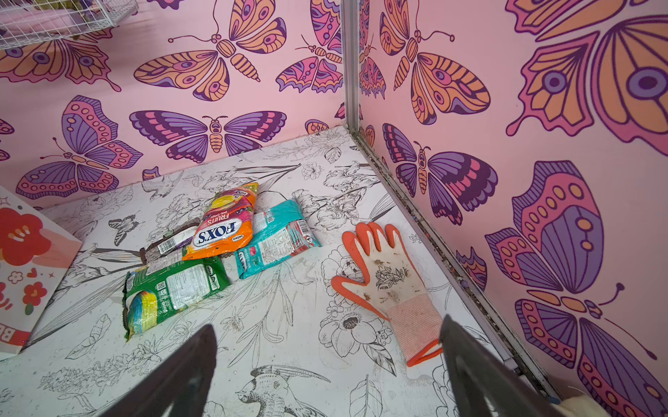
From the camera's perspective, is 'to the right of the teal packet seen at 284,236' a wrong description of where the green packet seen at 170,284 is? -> yes
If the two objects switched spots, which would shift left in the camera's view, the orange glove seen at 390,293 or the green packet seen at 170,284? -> the orange glove
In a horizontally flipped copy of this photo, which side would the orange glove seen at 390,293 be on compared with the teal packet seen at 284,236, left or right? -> left
